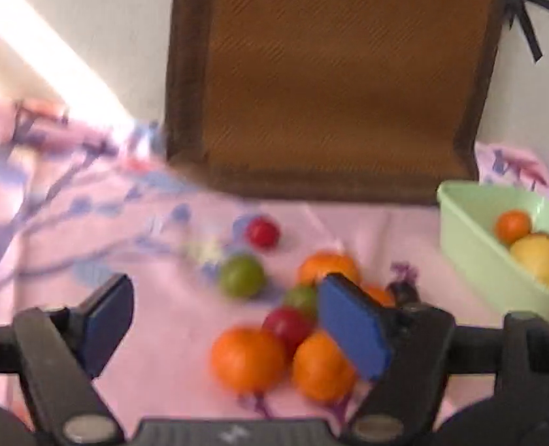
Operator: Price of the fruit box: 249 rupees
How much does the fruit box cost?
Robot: The fruit box costs 249 rupees.
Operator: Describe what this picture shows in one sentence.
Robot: A gripper with two dark jaws reaches toward a group of orange, red and green round fruits on a pink patterned cloth, with a brown panel behind them and a light green container to the right.
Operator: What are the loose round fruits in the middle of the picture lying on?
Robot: They are lying on a pink patterned cloth.
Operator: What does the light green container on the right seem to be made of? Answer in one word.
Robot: Plastic
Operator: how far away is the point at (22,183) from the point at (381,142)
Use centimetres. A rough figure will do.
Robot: About 38 cm
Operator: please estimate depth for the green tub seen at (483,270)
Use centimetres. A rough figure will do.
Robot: About 37 cm
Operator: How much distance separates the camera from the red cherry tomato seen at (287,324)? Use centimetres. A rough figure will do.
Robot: About 27 cm
